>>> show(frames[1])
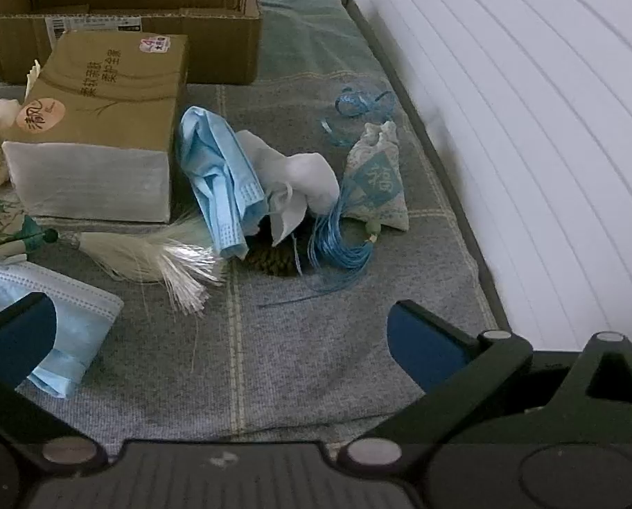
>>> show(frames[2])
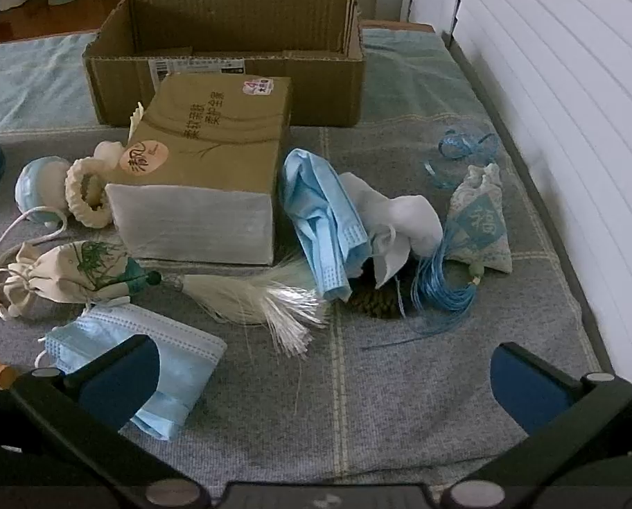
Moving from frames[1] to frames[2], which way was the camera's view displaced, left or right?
left
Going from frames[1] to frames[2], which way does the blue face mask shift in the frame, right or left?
right
